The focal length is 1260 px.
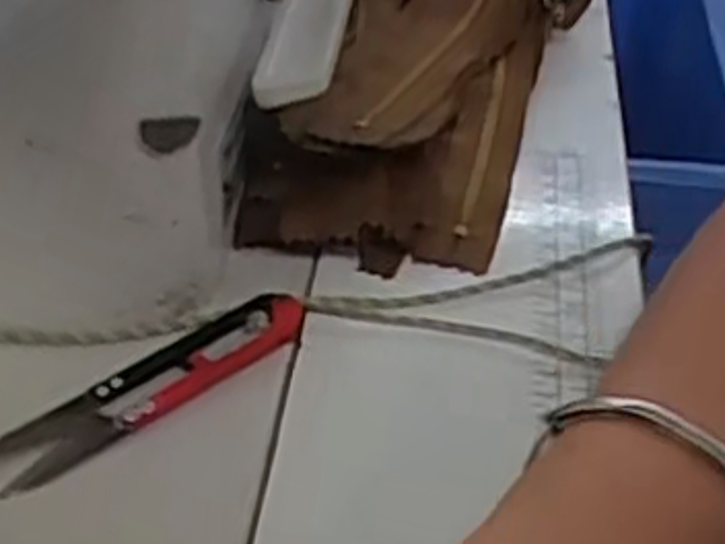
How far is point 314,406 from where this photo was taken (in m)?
0.41

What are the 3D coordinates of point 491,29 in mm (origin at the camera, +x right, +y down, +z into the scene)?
(55, -102, 530)

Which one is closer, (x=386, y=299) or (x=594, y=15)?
(x=386, y=299)

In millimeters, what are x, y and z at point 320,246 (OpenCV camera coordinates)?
(-14, -9, 425)

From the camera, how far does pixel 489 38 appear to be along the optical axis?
52.8 centimetres

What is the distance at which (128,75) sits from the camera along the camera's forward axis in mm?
341

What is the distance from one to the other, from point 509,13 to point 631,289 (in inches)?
6.42

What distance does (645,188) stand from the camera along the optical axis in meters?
0.60

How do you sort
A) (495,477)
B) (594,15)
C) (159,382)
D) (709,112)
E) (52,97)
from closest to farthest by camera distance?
(52,97)
(159,382)
(495,477)
(594,15)
(709,112)

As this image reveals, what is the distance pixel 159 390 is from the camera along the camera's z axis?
0.37 metres

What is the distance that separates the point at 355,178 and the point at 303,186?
0.02 m

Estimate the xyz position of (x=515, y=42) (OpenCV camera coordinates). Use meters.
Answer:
(0.065, -0.098, 0.533)

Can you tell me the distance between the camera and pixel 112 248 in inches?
14.84

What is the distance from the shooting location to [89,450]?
1.157 feet

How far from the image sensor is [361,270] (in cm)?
42.1

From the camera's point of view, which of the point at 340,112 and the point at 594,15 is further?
the point at 594,15

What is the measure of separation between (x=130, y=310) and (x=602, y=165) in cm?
21.7

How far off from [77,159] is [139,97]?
0.084ft

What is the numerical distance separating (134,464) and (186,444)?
1.5 centimetres

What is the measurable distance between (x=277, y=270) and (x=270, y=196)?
0.090 feet

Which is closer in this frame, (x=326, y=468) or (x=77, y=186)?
(x=77, y=186)

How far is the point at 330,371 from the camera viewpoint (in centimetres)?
39.7

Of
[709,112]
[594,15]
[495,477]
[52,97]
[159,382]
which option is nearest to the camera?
[52,97]
